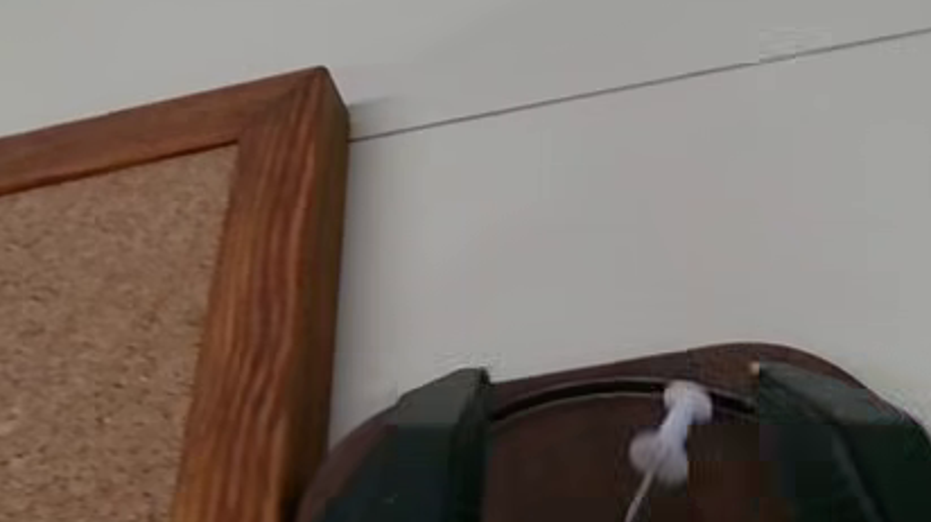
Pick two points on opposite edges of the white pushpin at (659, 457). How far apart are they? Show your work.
Real size ~ 2.2 cm
Edges: (635, 519), (689, 383)
Apparent size = sqrt((689 - 635)**2 + (519 - 383)**2) = 146 px
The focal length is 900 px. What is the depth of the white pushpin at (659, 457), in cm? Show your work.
Distance = focal length * real size / apparent size = 900 * 2.2 / 146 = 13.6 cm
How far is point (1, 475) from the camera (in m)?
0.155
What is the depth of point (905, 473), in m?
0.071
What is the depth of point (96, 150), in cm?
20.0
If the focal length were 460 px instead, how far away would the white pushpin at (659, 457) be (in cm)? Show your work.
Distance = focal length * real size / apparent size = 460 * 2.2 / 146 = 6.9 cm
